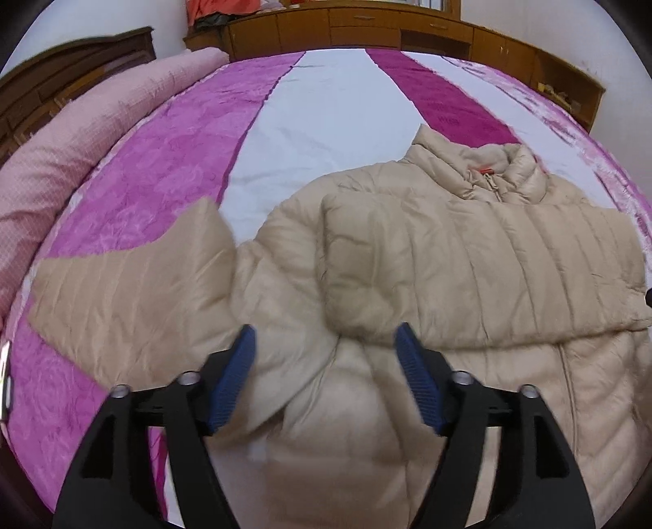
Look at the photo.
(1) Looking at this photo, is point x=333, y=245 or point x=509, y=166 farther from where the picture was taken?
Solution: Point x=509, y=166
(2) Along the viewing direction, how far away is point x=355, y=439 in cm?
Solution: 11.4 cm
(3) farther from camera: point x=442, y=109 or point x=209, y=331?
Solution: Point x=442, y=109
